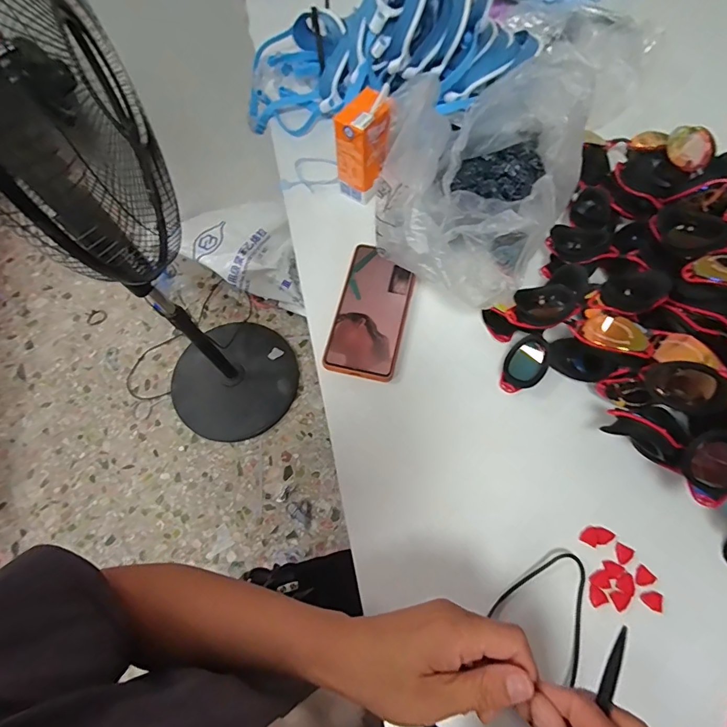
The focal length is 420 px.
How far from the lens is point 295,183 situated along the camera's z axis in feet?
1.836

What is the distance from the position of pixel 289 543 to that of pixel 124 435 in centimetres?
59.8

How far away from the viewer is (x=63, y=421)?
50.18 inches

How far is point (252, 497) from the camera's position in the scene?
1167 millimetres

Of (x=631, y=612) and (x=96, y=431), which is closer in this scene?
(x=631, y=612)

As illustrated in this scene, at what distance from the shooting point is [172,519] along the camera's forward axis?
45.39 inches

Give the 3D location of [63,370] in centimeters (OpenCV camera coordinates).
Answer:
(-96.2, 2.1, 134.0)

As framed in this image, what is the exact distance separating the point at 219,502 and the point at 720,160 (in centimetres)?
124.5

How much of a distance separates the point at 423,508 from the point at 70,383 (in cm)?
134.3

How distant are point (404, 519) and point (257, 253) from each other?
0.877m

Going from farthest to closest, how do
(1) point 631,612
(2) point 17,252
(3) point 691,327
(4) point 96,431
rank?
1. (2) point 17,252
2. (4) point 96,431
3. (3) point 691,327
4. (1) point 631,612

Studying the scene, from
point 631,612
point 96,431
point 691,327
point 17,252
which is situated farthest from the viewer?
point 17,252

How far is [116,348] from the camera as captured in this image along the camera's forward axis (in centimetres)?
137.3

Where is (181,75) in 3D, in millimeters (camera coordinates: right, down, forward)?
(-363, -577, 837)

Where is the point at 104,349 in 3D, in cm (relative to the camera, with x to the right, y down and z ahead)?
(-85.2, -4.7, 137.6)

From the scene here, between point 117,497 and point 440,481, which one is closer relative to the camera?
point 440,481

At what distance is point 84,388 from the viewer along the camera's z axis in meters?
1.310

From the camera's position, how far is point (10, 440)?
1265 millimetres

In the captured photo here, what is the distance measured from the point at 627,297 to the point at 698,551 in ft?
0.800

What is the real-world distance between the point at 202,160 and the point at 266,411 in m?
0.685

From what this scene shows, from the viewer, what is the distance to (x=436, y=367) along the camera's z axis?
1.474 feet

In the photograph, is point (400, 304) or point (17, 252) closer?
point (400, 304)

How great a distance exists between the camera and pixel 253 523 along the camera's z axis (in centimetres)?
113.8
